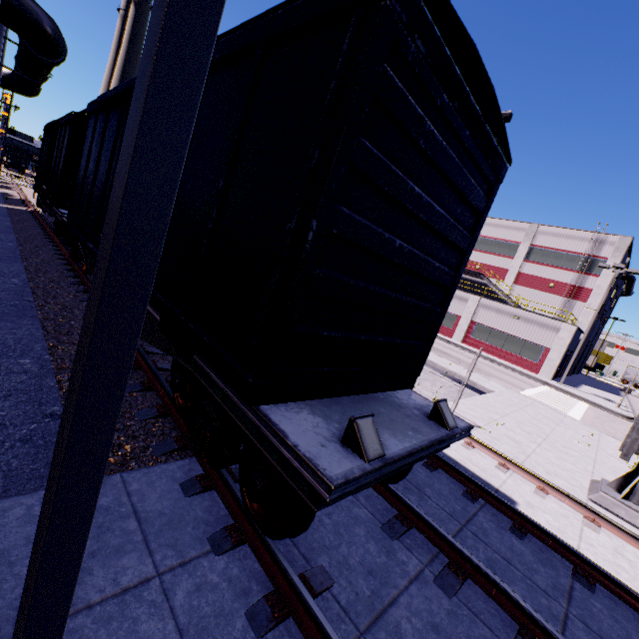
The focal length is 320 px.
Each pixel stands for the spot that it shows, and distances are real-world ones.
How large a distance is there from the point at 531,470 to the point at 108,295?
822 cm

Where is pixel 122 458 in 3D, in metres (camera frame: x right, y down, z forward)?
(-2.31, 1.63, 3.74)

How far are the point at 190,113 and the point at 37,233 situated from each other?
1747cm

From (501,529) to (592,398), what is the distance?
1053 inches

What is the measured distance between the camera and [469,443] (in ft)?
24.1

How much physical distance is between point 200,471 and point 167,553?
42.1 inches

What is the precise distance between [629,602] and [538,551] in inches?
39.8

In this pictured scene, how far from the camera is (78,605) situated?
7.39 feet

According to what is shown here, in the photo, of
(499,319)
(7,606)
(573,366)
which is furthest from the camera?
(573,366)

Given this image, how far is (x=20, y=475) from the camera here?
10.4ft

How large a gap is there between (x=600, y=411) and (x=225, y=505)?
2679cm

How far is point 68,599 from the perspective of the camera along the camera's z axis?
161 cm

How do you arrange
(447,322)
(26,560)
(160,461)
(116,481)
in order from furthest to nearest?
(447,322) > (160,461) > (116,481) > (26,560)

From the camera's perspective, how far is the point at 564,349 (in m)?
26.7

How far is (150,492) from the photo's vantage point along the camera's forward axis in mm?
3326

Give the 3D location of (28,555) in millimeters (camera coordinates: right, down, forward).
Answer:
(-2219, 1800, 2436)

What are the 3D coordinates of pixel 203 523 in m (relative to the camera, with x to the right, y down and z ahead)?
(-1.16, 2.04, 3.19)

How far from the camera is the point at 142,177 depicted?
3.89 feet

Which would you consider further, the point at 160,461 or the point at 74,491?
the point at 160,461

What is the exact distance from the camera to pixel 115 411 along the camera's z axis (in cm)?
143

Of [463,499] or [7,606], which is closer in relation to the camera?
[7,606]

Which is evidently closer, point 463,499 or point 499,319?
point 463,499

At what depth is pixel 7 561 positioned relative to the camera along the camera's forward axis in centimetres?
236
